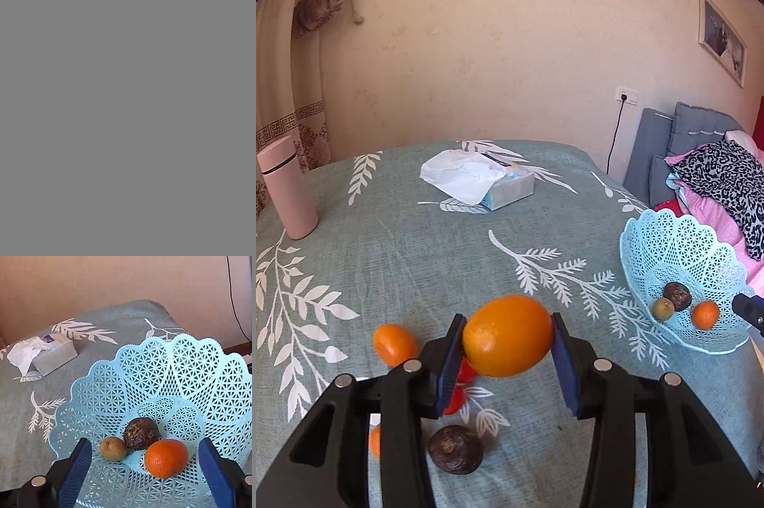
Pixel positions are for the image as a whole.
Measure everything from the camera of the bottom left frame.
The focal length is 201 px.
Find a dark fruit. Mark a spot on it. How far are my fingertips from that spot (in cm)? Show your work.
Where the fingertips would meet: pixel (144, 446), depth ≈ 12.9 cm
Dark fruit: pixel (141, 434), depth ≈ 20.0 cm
Ahead = object depth − fingertip depth = 20.0 − 12.9 = 7.1 cm
Right of the fingertips ≈ -0.3 cm
Down from the fingertips ≈ 0.7 cm
Distance = √(ahead² + right² + down²) = √(7.1² + (-0.3)² + 0.7²) = 7.1 cm
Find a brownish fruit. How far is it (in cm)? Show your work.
Pixel: (113, 449)
Opposite edges: (107, 436), (118, 461)
Apparent size = √((118 − 107)² + (461 − 436)²) = 27 px
Real size ≈ 2.9 cm
Depth = focal length × real size / apparent size = 201 × 2.9 / 27 = 21.6 cm
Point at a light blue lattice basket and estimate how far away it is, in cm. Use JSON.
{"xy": [178, 373], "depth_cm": 25.4}
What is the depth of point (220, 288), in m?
1.150
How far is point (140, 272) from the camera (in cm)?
100.9
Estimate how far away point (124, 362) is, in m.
0.272
